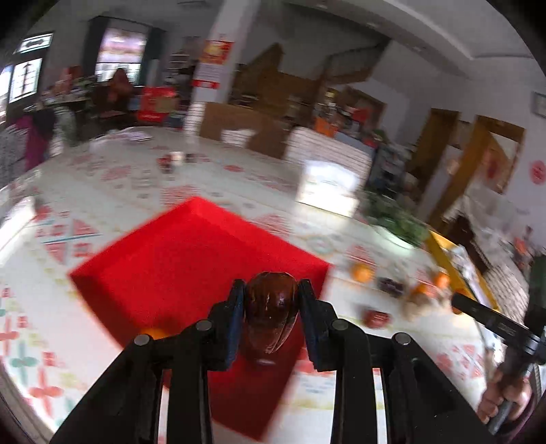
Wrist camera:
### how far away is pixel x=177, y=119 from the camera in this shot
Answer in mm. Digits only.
2143

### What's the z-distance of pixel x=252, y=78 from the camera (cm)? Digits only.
316

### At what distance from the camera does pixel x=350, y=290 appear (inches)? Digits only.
12

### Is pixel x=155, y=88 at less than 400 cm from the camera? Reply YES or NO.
YES

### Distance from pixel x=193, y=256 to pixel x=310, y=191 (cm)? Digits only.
30

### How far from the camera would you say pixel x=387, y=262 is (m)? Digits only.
0.39

